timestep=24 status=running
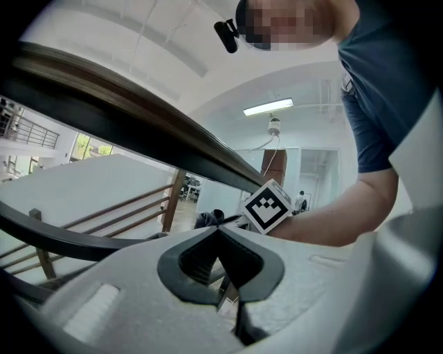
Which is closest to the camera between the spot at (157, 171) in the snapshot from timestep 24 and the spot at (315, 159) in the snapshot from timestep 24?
the spot at (157, 171) in the snapshot from timestep 24
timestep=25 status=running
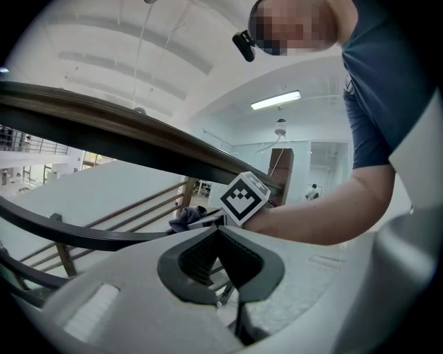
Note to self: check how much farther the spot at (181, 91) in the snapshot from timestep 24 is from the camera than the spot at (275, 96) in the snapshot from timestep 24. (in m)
0.64 m
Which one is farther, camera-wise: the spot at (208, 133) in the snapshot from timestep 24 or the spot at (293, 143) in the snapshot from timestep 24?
the spot at (293, 143) in the snapshot from timestep 24
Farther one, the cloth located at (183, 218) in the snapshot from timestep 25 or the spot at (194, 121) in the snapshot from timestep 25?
the spot at (194, 121) in the snapshot from timestep 25
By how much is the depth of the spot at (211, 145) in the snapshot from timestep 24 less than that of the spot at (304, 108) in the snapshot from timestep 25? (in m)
1.90 m
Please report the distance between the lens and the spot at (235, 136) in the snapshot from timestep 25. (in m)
3.73 m
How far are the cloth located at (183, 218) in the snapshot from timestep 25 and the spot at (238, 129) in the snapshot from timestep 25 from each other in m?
4.01 m
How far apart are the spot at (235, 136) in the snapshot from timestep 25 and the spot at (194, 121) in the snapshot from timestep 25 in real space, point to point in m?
1.90 m
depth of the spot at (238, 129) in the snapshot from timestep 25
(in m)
3.71 m
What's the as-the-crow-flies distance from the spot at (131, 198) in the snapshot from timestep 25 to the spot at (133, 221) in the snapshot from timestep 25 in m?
0.35 m
